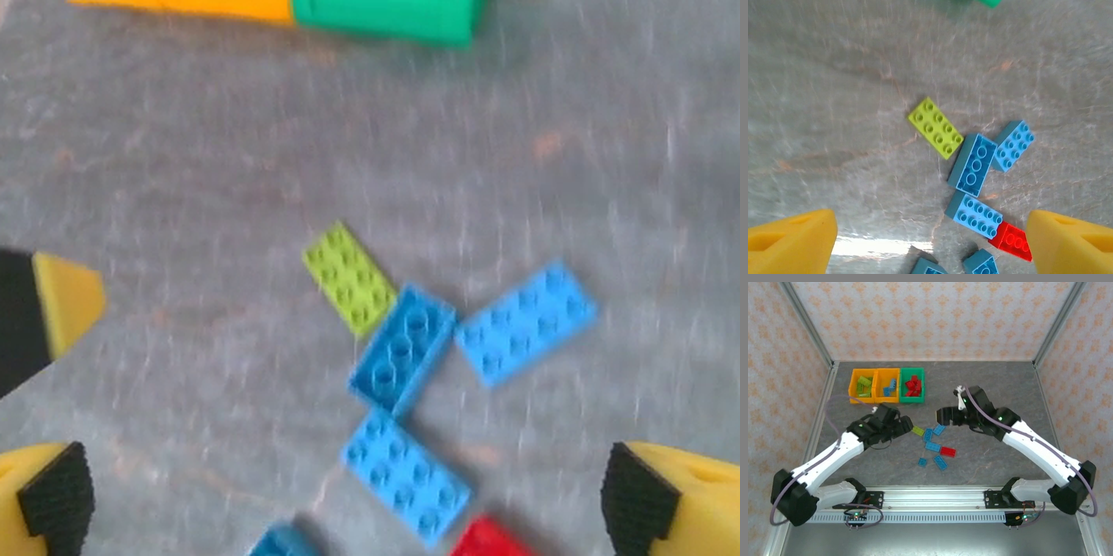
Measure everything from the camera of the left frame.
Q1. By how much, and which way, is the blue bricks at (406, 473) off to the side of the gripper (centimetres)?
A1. For the blue bricks at (406, 473): 3.1 cm right.

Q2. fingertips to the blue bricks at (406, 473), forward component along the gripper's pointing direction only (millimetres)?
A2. The blue bricks at (406, 473) is 153 mm ahead.

